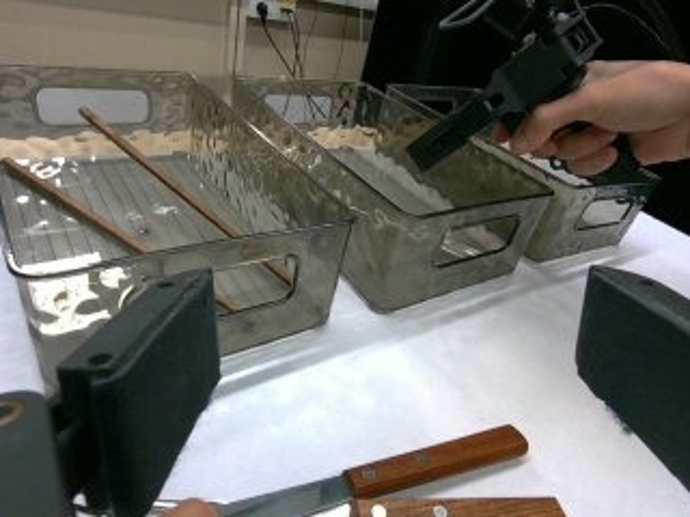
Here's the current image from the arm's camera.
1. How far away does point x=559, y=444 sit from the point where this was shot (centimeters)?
24.7
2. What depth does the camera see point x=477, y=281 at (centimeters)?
35.8
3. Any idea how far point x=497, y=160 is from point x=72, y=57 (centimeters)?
125.7
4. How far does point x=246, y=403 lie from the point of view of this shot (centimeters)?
23.3
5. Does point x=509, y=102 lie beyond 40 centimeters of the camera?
no
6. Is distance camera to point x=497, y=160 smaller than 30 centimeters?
no
